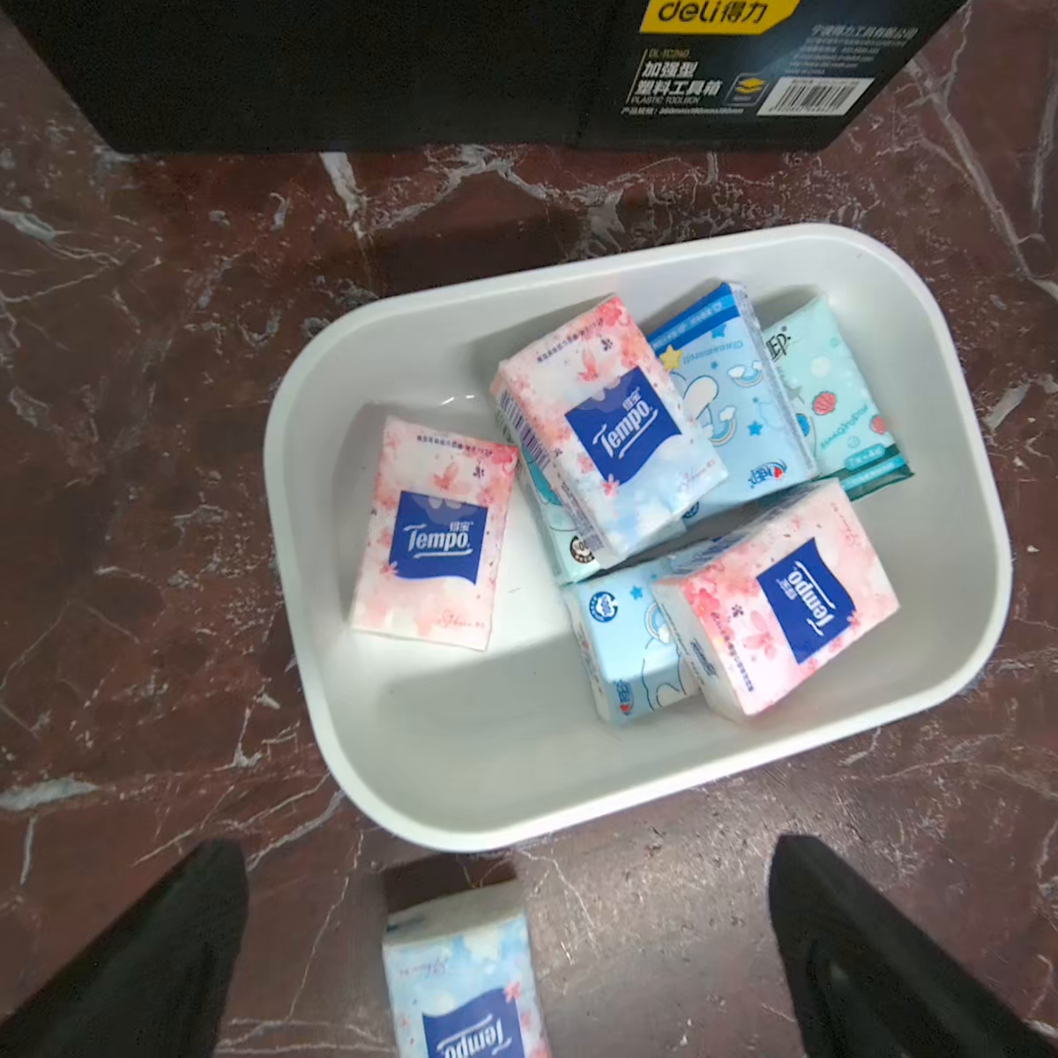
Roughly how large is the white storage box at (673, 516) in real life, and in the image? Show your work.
Actual size ≈ 24.6 cm
Edges: (287, 610), (982, 442)
Size in pixels = √((982 − 287)² + (610 − 442)²) = 715 px
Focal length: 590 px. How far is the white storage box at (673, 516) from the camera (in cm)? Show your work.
Depth = focal length × actual size / size in pixels = 590 × 24.6 / 715 = 20.3 cm
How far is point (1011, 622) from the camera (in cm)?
28.2
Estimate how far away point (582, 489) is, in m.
0.200
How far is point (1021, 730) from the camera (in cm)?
27.6
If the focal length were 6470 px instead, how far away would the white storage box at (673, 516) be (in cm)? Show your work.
Depth = focal length × actual size / size in pixels = 6470 × 24.6 / 715 = 222.6 cm
